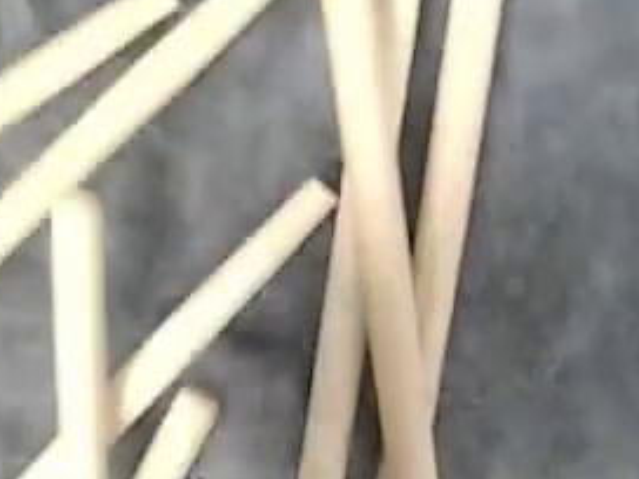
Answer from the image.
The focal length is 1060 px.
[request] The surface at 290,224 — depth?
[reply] 126 mm
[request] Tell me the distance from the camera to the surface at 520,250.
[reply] 132 mm
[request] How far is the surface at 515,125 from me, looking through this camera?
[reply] 129 mm
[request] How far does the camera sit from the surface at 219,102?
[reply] 127 mm
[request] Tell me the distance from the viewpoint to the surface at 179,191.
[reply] 129 mm
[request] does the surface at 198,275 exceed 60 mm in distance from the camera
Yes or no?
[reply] yes
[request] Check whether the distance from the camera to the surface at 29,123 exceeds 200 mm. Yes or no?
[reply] no
